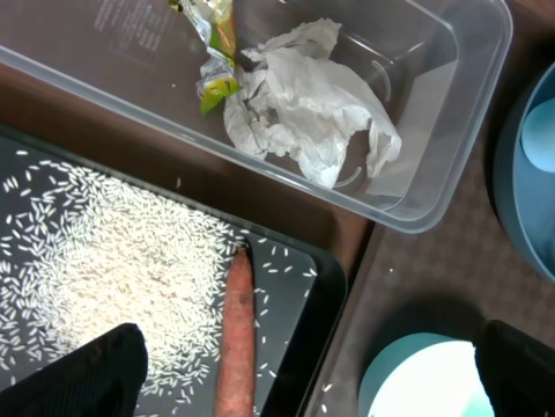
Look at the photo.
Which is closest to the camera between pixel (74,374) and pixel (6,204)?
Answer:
Pixel (74,374).
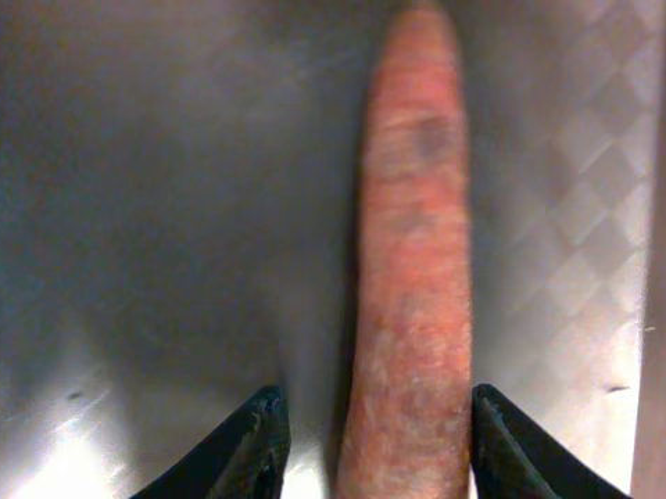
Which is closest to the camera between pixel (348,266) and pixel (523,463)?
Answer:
Pixel (523,463).
